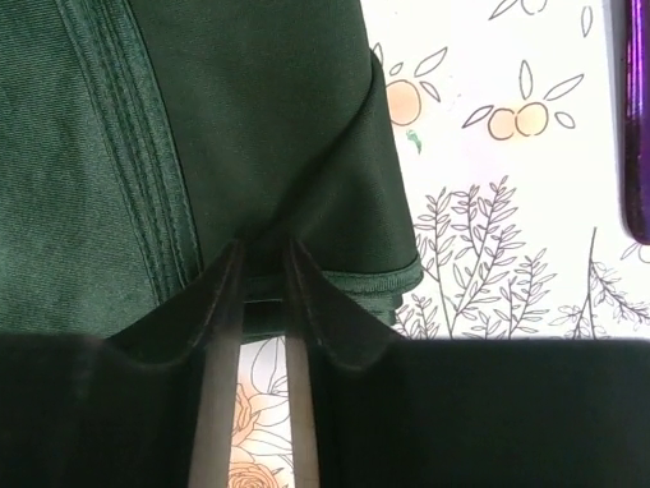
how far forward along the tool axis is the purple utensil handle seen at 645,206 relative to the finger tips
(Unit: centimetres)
0.7 cm
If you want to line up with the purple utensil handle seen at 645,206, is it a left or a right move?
right
